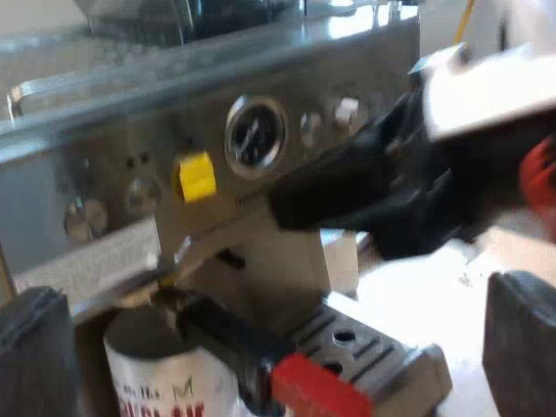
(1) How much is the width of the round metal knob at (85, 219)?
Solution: The real-world width of the round metal knob at (85, 219) is close to 1.9 centimeters.
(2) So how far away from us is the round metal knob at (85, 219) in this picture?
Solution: The round metal knob at (85, 219) is at a depth of 27.2 centimeters.
